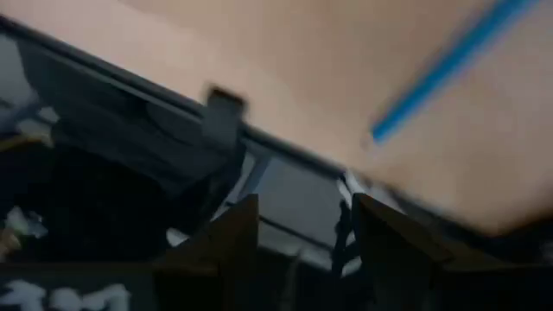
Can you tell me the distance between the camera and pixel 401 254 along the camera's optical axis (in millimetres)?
69

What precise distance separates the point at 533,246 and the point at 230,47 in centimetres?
22.6

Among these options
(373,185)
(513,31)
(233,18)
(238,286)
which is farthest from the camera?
(373,185)

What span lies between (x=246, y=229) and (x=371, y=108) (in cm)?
10.5

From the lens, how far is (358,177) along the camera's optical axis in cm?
19.3

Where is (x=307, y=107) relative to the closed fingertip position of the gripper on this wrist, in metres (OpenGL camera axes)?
(0.007, 0.047, -0.056)

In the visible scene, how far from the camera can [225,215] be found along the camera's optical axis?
3.29 inches

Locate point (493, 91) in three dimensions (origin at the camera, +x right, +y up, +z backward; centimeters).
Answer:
(9.9, 3.0, -12.7)

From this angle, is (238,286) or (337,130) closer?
(238,286)

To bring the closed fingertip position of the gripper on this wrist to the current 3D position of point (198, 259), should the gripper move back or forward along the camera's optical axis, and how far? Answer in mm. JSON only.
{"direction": "back", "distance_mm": 51}

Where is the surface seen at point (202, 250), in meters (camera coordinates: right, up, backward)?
(-0.017, -0.021, -0.062)

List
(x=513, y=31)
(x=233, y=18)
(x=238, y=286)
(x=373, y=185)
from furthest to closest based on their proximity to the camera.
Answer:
(x=373, y=185) → (x=233, y=18) → (x=513, y=31) → (x=238, y=286)

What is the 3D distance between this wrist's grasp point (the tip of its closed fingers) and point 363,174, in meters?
0.099

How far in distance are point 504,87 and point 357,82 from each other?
65 millimetres

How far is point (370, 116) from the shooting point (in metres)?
0.157

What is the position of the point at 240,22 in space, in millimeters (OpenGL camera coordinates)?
(-19, 67, -137)

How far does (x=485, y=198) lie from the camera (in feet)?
0.582

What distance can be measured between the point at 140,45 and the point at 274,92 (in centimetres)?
8.6

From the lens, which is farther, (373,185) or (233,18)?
(373,185)

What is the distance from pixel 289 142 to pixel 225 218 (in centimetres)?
11.8

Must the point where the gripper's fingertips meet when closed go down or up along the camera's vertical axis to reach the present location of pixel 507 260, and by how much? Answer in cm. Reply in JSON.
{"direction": "down", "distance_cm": 5.0}

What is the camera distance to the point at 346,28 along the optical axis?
125 mm

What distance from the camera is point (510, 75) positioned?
0.120m

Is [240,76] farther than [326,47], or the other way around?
[240,76]

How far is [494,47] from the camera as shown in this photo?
11.4 cm

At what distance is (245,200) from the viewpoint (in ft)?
0.315

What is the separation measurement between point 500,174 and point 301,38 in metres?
0.139
